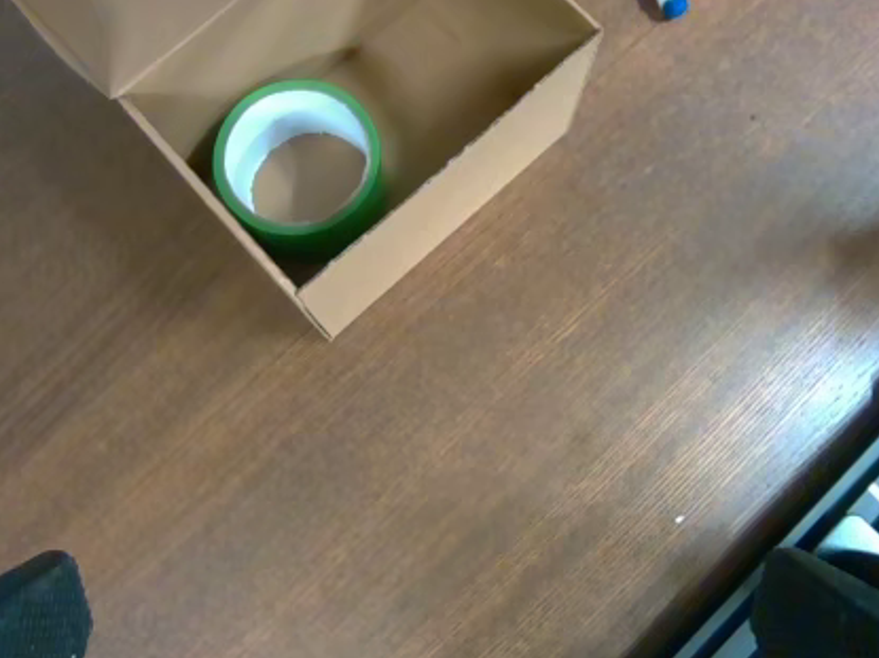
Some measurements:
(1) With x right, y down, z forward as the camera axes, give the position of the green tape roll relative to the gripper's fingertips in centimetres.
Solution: (-7.6, -16.6, 29.5)
